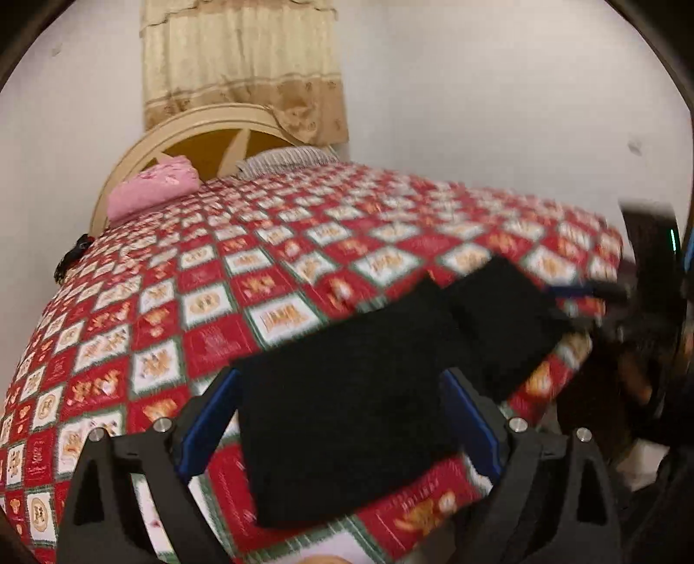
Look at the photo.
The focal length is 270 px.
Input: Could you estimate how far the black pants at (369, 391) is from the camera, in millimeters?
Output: 215 mm
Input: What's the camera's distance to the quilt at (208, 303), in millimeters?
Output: 369 mm
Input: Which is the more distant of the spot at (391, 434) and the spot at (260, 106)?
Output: the spot at (260, 106)
